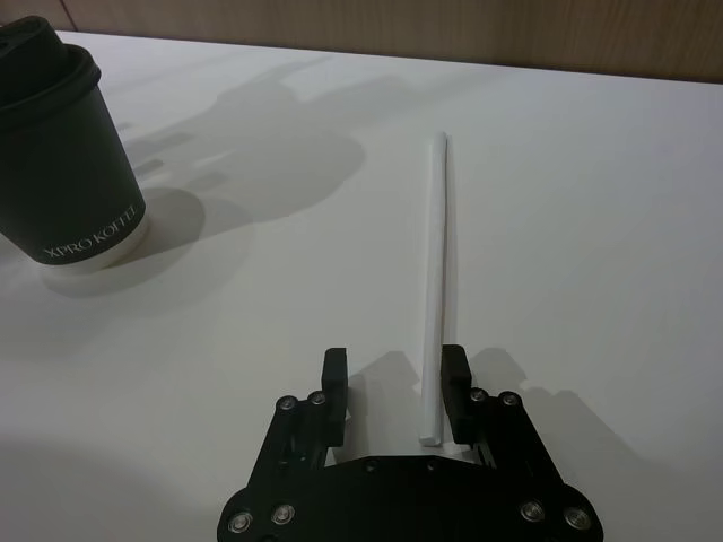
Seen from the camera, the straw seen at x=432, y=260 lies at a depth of 22.3 centimeters.
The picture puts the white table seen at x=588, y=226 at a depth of 23.0 centimeters.
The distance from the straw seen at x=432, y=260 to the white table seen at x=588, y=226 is 8.5 centimeters.
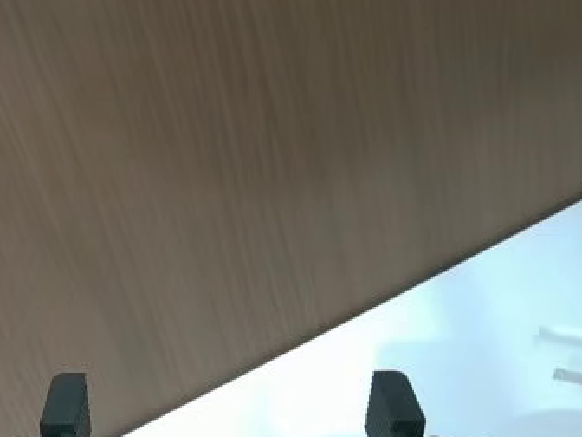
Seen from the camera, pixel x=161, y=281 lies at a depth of 39.6 centimeters.
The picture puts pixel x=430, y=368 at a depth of 41.4 centimeters.
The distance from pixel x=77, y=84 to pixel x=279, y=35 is 12.2 centimeters.
